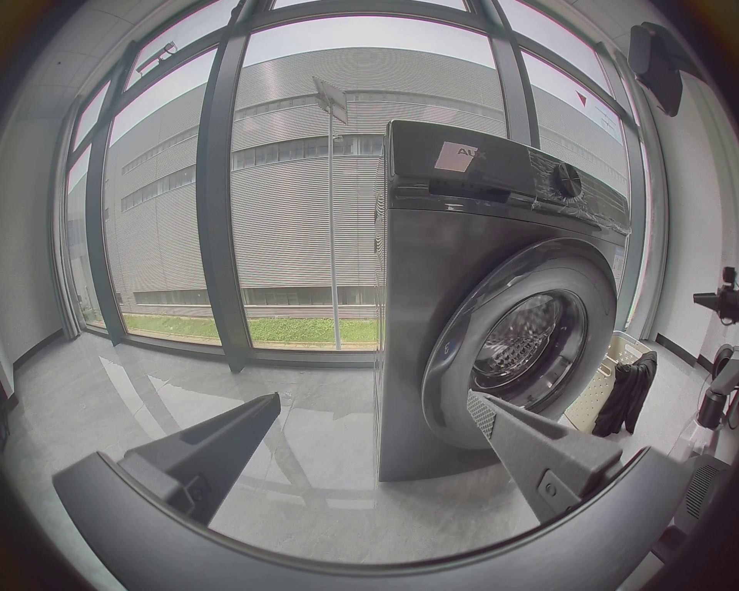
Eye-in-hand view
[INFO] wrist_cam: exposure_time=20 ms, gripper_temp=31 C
(1) Find the distance between the grey slatted building located at [293, 207] and the grass strip located at [308, 330]. Answer in cm.
Solution: 62.9 cm
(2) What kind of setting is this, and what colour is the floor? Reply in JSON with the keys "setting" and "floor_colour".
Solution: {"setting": "indoor room with large windows", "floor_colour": "light grey"}
(3) Pixel [420, 384] and the grey slatted building located at [293, 207]: which of them is farther from the lens?
Solution: the grey slatted building located at [293, 207]
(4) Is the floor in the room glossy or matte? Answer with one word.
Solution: Glossy
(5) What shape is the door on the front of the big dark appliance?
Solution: The door is round.
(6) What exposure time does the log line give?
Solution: 20 ms
(7) Is the grass strip located at [308, 330] nearer the camera than pixel [492, 297], or is it the reverse?
Solution: pixel [492, 297]
(8) Estimate how far pixel [509, 378] lies from pixel [194, 269] in the physical scene. Answer in cm.
Solution: 148.8 cm
